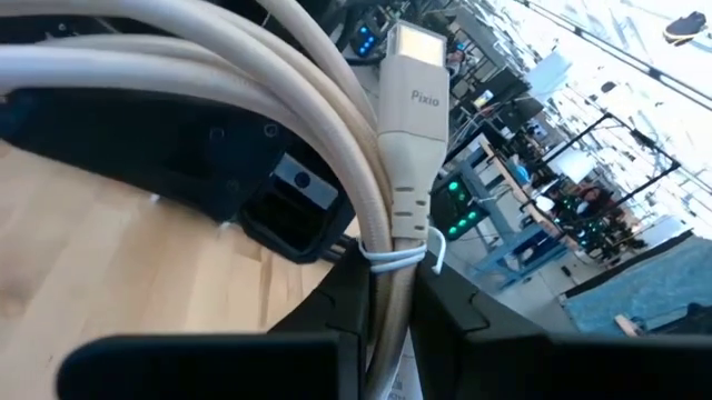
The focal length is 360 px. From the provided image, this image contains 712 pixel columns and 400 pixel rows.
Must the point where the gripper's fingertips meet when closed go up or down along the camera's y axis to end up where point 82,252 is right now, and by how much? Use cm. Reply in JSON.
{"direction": "down", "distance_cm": 4.0}

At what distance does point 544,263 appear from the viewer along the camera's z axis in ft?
11.517

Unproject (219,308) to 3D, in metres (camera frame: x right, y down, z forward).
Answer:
(-0.172, 0.140, 0.461)

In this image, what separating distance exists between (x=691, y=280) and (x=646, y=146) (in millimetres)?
1356

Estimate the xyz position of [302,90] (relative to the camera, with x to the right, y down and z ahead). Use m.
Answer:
(-0.012, -0.025, 0.083)

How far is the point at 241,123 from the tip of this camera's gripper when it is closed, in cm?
7.2

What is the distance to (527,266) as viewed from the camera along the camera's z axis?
3583 millimetres

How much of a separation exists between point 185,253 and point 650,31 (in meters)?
5.374

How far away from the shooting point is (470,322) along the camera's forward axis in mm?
63

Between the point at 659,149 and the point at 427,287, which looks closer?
the point at 427,287

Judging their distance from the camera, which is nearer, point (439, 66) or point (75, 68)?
point (75, 68)

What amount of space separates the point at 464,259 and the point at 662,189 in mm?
1957

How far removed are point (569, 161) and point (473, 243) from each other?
3.774 ft

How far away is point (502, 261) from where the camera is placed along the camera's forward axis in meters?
3.674

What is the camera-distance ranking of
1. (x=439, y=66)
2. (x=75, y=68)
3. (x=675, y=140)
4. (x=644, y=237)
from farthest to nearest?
(x=675, y=140), (x=644, y=237), (x=439, y=66), (x=75, y=68)

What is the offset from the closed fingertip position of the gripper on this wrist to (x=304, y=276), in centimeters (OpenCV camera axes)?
(-9.4, 11.1, 50.0)

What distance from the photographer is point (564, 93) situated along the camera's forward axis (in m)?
4.372

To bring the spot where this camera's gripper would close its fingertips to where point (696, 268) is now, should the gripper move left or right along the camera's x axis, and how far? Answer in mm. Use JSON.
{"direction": "right", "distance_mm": 2727}

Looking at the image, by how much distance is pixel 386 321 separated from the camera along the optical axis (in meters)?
0.087

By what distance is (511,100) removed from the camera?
428.8 centimetres

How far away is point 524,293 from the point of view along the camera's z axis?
367.2cm

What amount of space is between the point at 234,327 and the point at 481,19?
5.646 metres

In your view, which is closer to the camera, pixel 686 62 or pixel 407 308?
pixel 407 308

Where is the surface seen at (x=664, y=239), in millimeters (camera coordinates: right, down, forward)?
(2831, 370, 3266)

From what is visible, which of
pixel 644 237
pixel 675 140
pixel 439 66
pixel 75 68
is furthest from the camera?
pixel 675 140

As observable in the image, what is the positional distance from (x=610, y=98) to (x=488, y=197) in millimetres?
2033

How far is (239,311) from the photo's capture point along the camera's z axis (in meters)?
0.477
